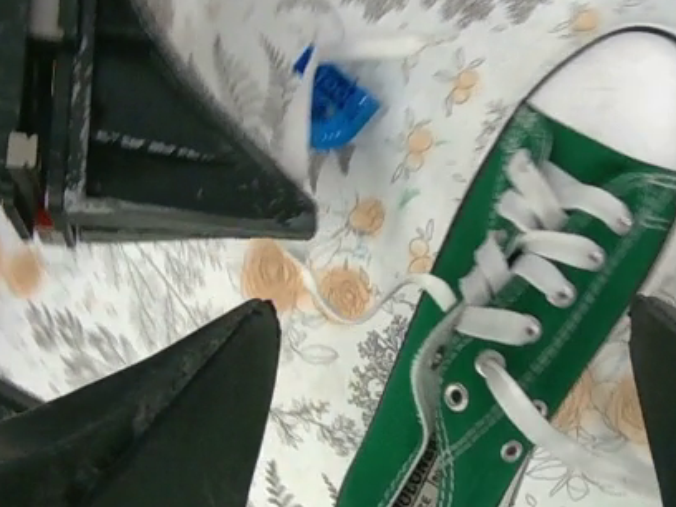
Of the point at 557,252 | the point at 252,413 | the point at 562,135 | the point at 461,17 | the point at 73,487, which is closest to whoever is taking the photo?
the point at 73,487

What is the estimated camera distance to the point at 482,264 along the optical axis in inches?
9.95

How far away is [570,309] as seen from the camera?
245 mm

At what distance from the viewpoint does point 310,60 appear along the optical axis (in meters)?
0.354

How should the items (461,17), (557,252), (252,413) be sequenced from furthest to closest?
(461,17) > (557,252) > (252,413)

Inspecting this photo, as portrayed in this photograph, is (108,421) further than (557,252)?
No

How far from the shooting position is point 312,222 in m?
0.264

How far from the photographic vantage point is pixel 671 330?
4.46 inches

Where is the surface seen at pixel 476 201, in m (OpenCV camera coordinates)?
(0.057, -0.021, 0.289)

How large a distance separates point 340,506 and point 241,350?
0.623ft

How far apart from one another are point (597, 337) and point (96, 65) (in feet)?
0.637

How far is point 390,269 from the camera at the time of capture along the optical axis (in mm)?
340

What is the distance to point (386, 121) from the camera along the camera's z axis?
35.1 centimetres

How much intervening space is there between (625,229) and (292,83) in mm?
203

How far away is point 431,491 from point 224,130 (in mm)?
147

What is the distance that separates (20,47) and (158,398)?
0.156 metres

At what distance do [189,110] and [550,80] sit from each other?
5.44 inches

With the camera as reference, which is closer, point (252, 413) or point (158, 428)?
point (158, 428)

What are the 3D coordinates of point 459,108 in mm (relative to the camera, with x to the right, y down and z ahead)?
(58, -69, 333)

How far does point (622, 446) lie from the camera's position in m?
0.279

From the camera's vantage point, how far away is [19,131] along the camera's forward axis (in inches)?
8.43

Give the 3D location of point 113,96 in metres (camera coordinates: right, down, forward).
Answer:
(-0.071, -0.050, 0.242)
